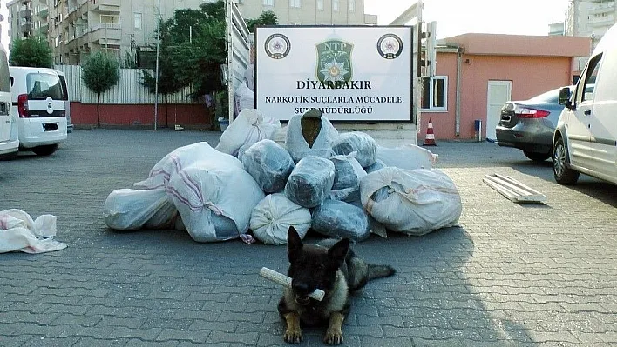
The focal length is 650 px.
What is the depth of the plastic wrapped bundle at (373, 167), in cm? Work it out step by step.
Edges: (365, 170), (383, 162)
Physical size ≈ 23.2 cm
Apparent size = √((383 − 365)² + (170 − 162)²) = 20 px
Distance = focal length × physical size ÷ apparent size = 650 × 23.2 ÷ 20 = 754.0 cm
